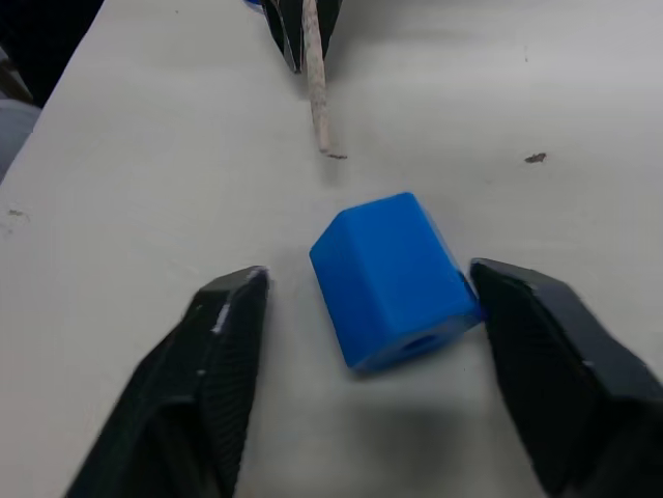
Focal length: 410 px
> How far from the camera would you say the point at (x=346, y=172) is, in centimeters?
Roughly 12.3 cm.
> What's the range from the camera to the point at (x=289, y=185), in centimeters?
Roughly 12.1 cm.
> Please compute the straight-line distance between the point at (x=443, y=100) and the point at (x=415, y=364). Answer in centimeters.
They're about 9.2 cm apart.
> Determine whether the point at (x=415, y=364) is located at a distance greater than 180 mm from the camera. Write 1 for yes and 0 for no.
0
